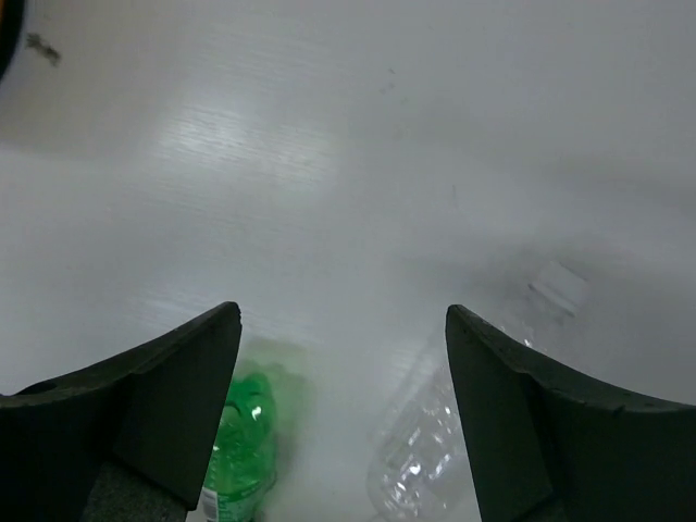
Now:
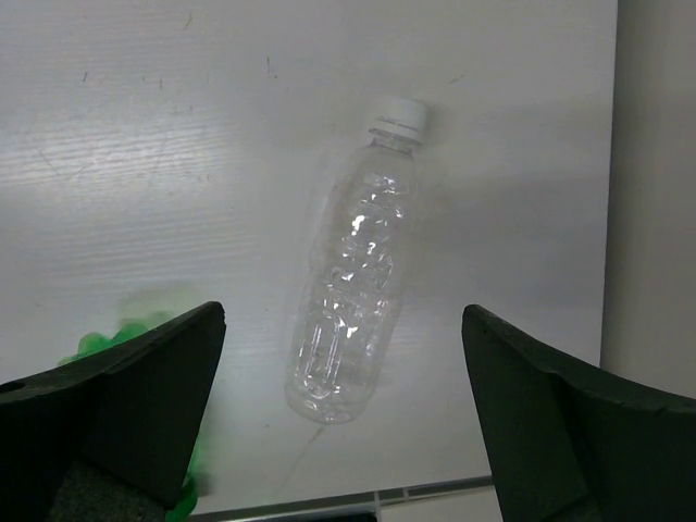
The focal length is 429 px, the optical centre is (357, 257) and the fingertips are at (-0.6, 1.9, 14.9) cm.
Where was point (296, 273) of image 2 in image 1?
[409, 373]
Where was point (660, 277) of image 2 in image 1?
out of view
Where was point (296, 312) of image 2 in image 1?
[398, 407]
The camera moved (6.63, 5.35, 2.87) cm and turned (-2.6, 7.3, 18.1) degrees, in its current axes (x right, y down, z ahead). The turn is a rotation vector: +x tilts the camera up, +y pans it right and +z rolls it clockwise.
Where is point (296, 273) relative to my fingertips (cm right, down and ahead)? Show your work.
Match in image 1: (409, 373)
Lens distortion: small
With the camera's turn undone = (409, 373) rotated by (2.6, -7.3, -18.1) degrees = (384, 339)
Parallax in x = 384 - 296 = 88 px
Pixels from centre = 384 - 357 = 27 px
Depth = (focal length * move right - pixels from centre * move ahead) / parallax = (429 * 6.63 - 27 * 2.87) / 88 = (2844.27 - 77.49) / 88 = 2766.78 / 88 = 31.4 cm
Right of the camera = (x - centre x) * depth / focal length = (296 - 357) * 31.4 / 429 = -4.5 cm
Down from the camera = (y - centre y) * depth / focal length = (273 - 257) * 31.4 / 429 = 1.2 cm
Offset = (right, down, depth) - fingertips = (-4.5, 1.2, 31.4) - (-0.6, 1.9, 14.9) = (-3.9, -0.7, 16.5) cm
Would the fingertips close on that exact spot? no
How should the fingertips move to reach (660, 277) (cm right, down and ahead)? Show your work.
Match in image 1: out of view, so can't triangulate
Depth by eye ≈ 29.5 cm
Right of the camera ≈ 21.2 cm
Down from the camera ≈ 1.4 cm
Offset = (right, down, depth) - fingertips = (21.2, 1.4, 29.5) - (-0.6, 1.9, 14.9) = (21.8, -0.5, 14.6) cm
Would the fingertips close on that exact spot? no
